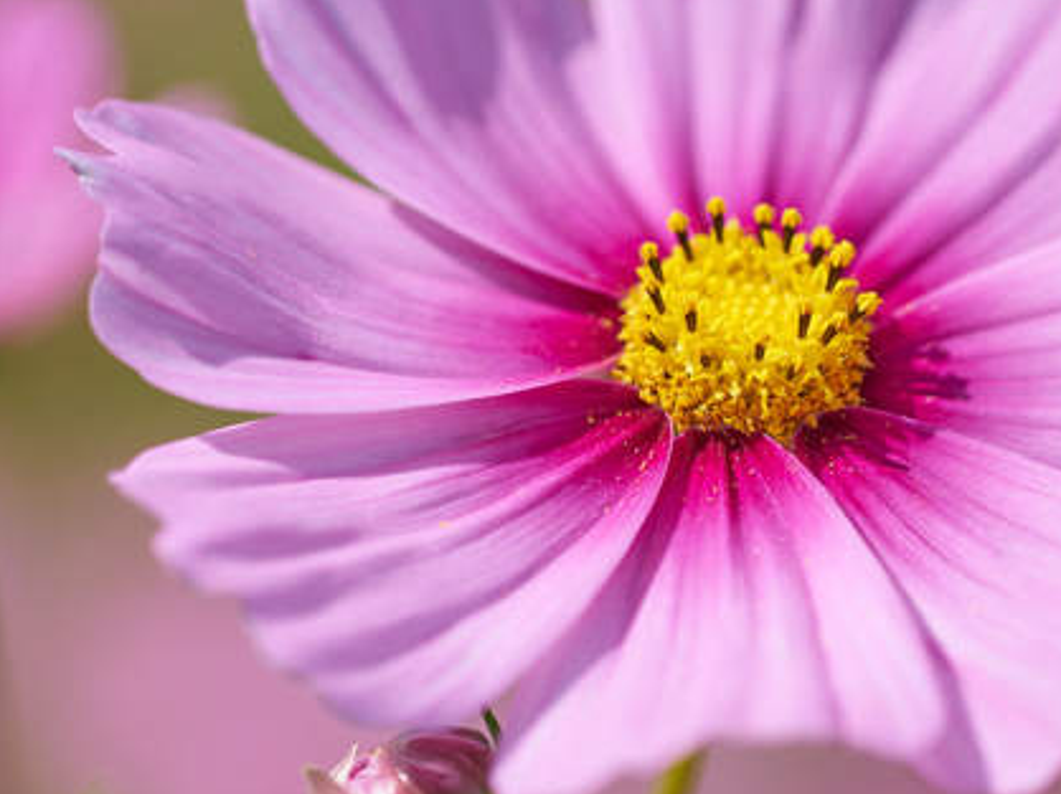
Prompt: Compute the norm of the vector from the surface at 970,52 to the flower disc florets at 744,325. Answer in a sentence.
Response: A string stretched from the surface at 970,52 to the flower disc florets at 744,325 would measure 2.2cm.

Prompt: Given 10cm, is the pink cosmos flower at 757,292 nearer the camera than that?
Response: nope

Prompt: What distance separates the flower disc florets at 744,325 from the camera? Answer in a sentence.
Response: From the lens, the flower disc florets at 744,325 is about 19.3cm away.

